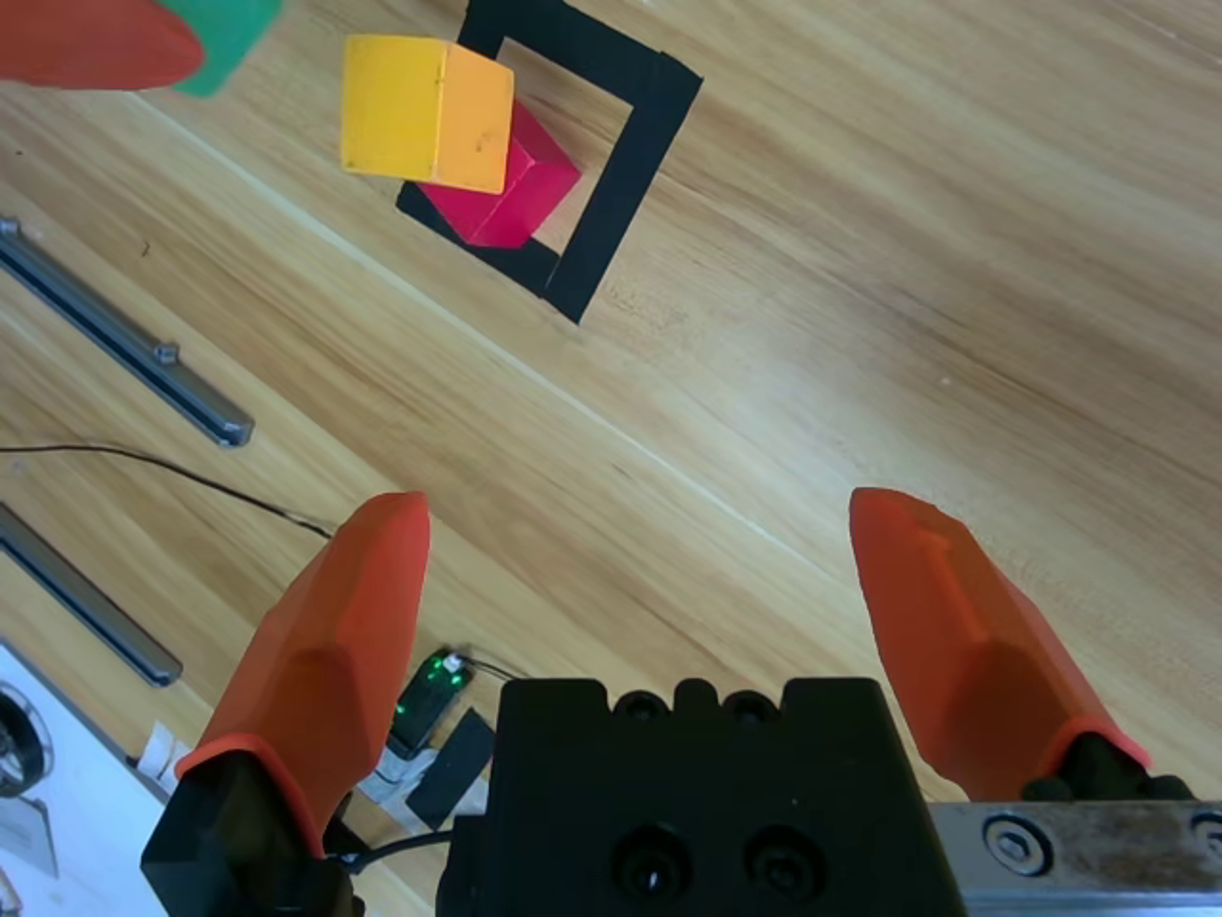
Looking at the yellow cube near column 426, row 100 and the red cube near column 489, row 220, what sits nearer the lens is the yellow cube.
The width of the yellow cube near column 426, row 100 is 5 centimetres.
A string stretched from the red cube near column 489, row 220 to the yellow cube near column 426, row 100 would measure 5 centimetres.
